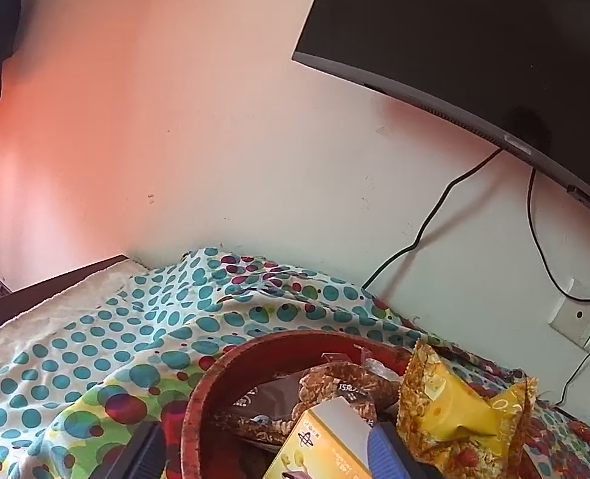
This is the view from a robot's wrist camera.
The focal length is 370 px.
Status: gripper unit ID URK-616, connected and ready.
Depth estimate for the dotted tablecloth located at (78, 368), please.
15.8 inches
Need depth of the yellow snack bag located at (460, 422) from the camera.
7.6 inches
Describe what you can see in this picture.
A red round container holding snack packets and a yellow and white box sits on a colourful cloth, with a dark screen and black cables on the pale wall behind it.
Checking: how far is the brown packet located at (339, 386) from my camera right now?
8.3 inches
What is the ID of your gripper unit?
My gripper unit ID is URK-616.
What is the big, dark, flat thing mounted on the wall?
It is a flat-screen TV or monitor.
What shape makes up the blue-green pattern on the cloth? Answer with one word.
Dots
